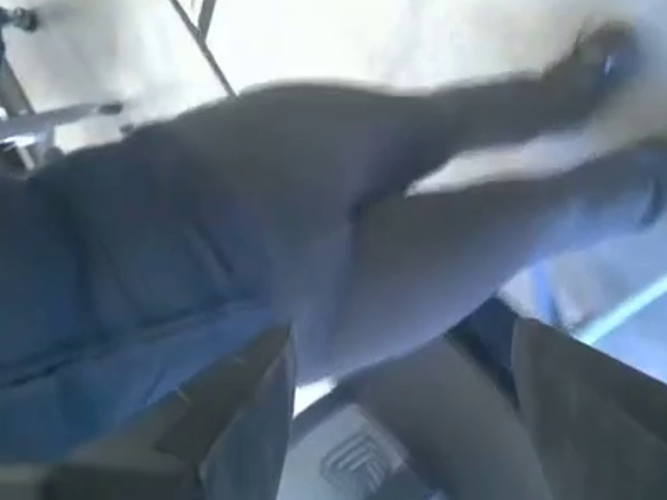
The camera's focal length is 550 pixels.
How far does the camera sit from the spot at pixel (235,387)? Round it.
About 3 in
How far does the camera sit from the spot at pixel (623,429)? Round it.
About 3 in
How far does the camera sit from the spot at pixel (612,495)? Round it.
About 3 in
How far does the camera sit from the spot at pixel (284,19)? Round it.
About 53 in
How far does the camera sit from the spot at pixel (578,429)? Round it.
About 3 in
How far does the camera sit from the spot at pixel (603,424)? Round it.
About 3 in
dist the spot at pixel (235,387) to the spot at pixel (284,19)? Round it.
About 55 in
